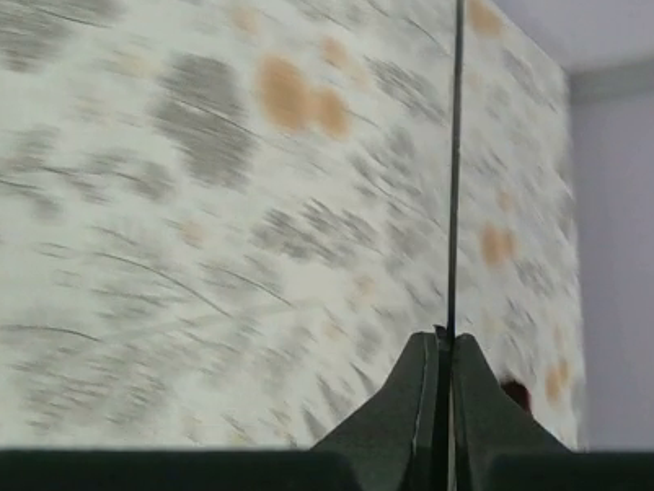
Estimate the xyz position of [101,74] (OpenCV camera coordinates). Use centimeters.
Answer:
(-8.5, -6.6, 29.2)

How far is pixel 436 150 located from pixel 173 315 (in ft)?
0.876

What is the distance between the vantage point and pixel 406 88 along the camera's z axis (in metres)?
0.486

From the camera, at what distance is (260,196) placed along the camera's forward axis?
35.6cm

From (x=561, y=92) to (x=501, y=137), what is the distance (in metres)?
0.212

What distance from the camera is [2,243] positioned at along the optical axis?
0.835ft

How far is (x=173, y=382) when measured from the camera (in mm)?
302

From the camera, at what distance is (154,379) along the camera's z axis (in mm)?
295

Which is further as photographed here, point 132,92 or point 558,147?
point 558,147

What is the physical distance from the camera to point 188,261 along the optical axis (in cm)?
31.6

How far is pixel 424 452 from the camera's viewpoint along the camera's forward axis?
83 mm

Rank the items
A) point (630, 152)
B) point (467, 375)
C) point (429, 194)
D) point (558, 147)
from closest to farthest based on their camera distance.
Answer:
1. point (467, 375)
2. point (429, 194)
3. point (558, 147)
4. point (630, 152)

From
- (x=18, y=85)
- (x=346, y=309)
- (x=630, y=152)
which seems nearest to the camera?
(x=18, y=85)

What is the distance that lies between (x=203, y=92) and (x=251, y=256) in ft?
0.258

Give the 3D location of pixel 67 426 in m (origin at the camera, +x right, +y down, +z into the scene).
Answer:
(-0.089, 0.064, 0.265)

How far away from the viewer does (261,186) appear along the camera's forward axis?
35.8 centimetres

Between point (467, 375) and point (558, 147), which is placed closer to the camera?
point (467, 375)

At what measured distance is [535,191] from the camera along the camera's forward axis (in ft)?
2.212

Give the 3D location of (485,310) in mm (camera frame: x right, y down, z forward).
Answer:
(128, 53, 552)

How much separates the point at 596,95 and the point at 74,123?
0.708 m

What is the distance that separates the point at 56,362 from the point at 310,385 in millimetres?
140

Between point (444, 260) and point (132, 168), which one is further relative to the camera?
point (444, 260)
